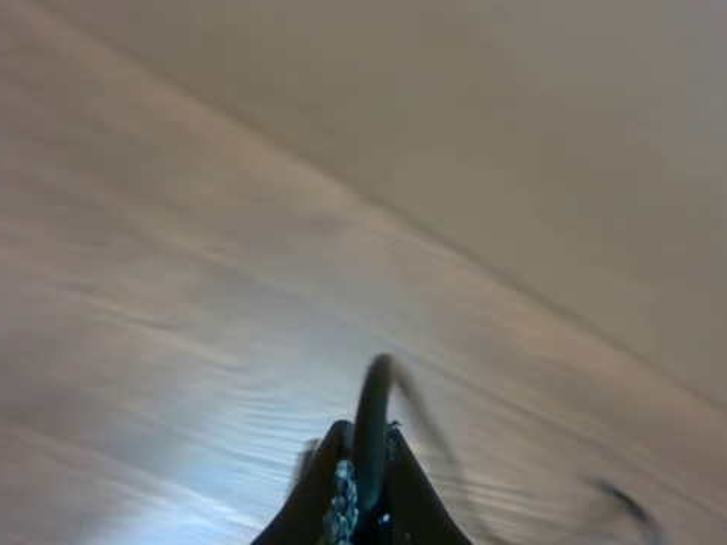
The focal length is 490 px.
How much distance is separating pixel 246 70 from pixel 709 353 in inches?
27.87

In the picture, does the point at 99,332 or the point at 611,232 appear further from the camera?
the point at 611,232

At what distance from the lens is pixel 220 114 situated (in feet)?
1.88

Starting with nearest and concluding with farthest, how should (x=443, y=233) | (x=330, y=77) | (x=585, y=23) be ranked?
(x=585, y=23)
(x=330, y=77)
(x=443, y=233)

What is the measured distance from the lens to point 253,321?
0.50 metres

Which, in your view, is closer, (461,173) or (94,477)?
(94,477)

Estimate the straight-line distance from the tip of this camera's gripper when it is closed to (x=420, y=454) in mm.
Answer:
467

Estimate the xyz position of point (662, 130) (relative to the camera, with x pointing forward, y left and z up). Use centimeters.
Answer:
(42.6, -26.4, 12.5)

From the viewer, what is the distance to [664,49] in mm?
370

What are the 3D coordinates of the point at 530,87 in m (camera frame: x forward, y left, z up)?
(0.432, -0.148, 0.164)

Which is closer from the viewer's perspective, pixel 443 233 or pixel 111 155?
pixel 111 155

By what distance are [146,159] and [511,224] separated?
414 millimetres

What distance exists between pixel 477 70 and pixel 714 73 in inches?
7.19

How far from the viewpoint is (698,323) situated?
2.056 feet

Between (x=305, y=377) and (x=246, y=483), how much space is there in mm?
113

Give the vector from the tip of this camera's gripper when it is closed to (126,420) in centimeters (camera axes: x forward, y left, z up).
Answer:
(33.0, 20.5, -9.3)

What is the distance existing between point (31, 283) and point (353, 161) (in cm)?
34.6

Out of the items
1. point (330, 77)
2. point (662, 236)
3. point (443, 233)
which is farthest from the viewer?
point (443, 233)

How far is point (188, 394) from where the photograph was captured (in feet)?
1.49

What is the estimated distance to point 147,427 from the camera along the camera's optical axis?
0.43 meters

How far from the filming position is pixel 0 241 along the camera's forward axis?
0.43 m

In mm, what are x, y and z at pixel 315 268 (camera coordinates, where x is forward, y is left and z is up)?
(554, 53, 4)

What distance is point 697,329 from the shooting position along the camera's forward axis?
639 mm

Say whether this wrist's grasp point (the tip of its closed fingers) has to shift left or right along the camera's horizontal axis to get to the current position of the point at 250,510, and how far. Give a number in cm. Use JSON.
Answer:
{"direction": "left", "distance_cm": 10.2}

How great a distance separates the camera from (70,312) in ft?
1.43

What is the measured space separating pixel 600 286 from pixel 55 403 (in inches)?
23.99

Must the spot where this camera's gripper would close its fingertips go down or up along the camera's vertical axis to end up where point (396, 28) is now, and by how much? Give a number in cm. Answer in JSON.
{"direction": "up", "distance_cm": 24.7}
